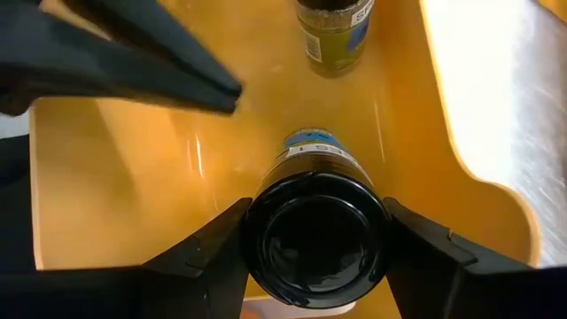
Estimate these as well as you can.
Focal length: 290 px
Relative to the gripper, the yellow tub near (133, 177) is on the left.
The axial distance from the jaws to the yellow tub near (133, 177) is 54 mm.
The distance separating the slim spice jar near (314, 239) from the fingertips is 27 mm.
